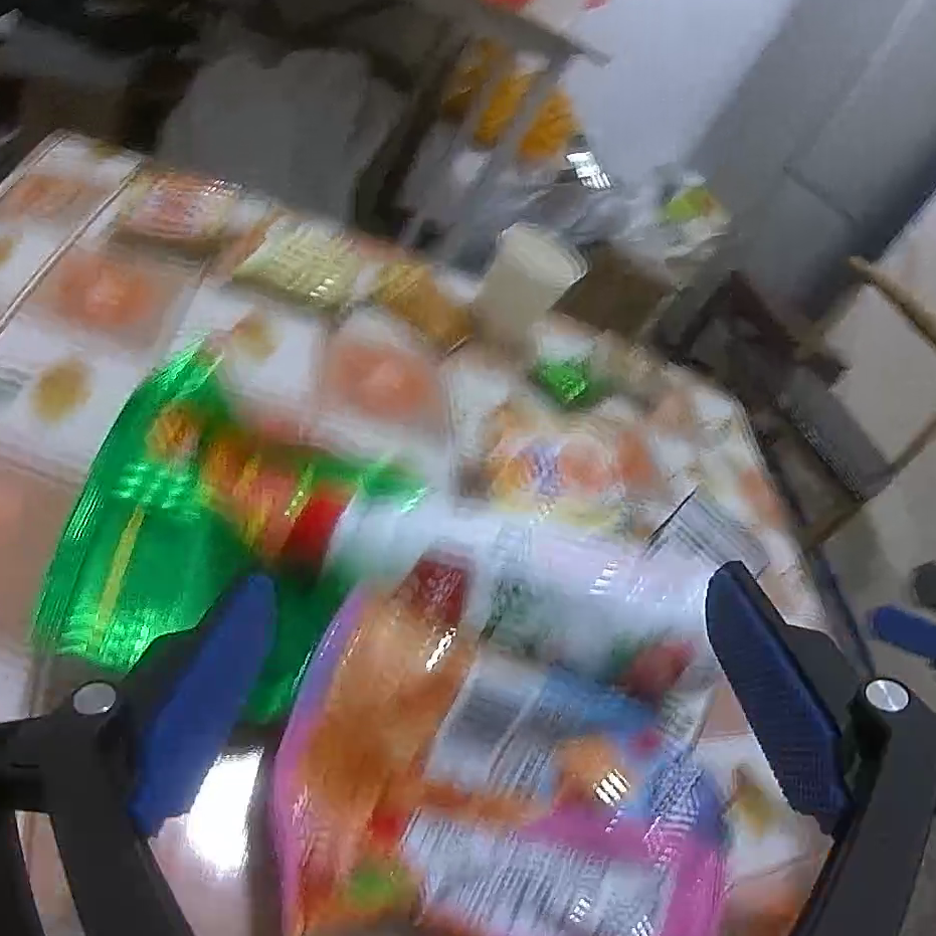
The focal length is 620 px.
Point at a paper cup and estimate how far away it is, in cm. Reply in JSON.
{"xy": [537, 268], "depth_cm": 47.7}
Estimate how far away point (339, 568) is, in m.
0.245
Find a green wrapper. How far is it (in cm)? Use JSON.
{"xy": [146, 554], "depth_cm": 18.9}
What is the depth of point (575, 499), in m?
0.353
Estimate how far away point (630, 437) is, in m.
0.520
